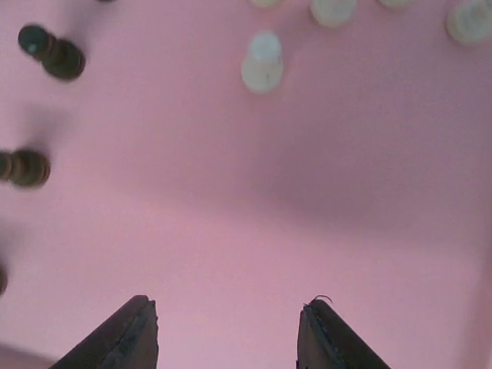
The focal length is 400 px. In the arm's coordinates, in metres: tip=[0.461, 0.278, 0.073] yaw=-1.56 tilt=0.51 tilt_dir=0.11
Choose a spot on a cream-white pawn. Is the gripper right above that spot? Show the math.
Cream-white pawn: at (263, 61)
Going straight down, the gripper lands at: (239, 279)
Error right in the image ~ 0.008 m
Error up in the image ~ 0.074 m
Image right, in the arm's axes = (cos(yaw), sin(yaw)) = (cos(-1.56), sin(-1.56)) = (0.011, -1.000)
Image up, in the arm's axes = (-sin(yaw), cos(yaw)) = (1.000, 0.011)
Move = error right * image right + error up * image up = 0.008 * (0.011, -1.000) + 0.074 * (1.000, 0.011) = (0.074, -0.007) m
Goal = tip + move = (0.461, 0.278) + (0.074, -0.007) = (0.535, 0.271) m
Distance to move = sqrt(0.074**2 + (-0.007)**2) = 0.074 m
Lined up (within 0.02 m)? 0.074 >= 0.02, so no
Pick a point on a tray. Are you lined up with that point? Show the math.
Tray: at (371, 186)
Going straight down, the gripper lands at: (239, 279)
Error right in the image ~ 0.048 m
Error up in the image ~ 0.035 m
Image right, in the arm's axes = (cos(yaw), sin(yaw)) = (cos(-1.56), sin(-1.56)) = (0.011, -1.000)
Image up, in the arm's axes = (-sin(yaw), cos(yaw)) = (1.000, 0.011)
Move = error right * image right + error up * image up = 0.048 * (0.011, -1.000) + 0.035 * (1.000, 0.011) = (0.036, -0.048) m
Goal = tip + move = (0.461, 0.278) + (0.036, -0.048) = (0.497, 0.230) m
Distance to move = sqrt(0.036**2 + (-0.048)**2) = 0.060 m
Lined up (within 0.02 m)? 0.060 >= 0.02, so no
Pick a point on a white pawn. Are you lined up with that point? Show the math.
White pawn: at (476, 17)
Going straight down, the gripper lands at: (239, 279)
Error right in the image ~ 0.081 m
Error up in the image ~ 0.093 m
Image right, in the arm's axes = (cos(yaw), sin(yaw)) = (cos(-1.56), sin(-1.56)) = (0.011, -1.000)
Image up, in the arm's axes = (-sin(yaw), cos(yaw)) = (1.000, 0.011)
Move = error right * image right + error up * image up = 0.081 * (0.011, -1.000) + 0.093 * (1.000, 0.011) = (0.094, -0.080) m
Goal = tip + move = (0.461, 0.278) + (0.094, -0.080) = (0.555, 0.198) m
Distance to move = sqrt(0.094**2 + (-0.080)**2) = 0.123 m
Lined up (within 0.02 m)? 0.123 >= 0.02, so no
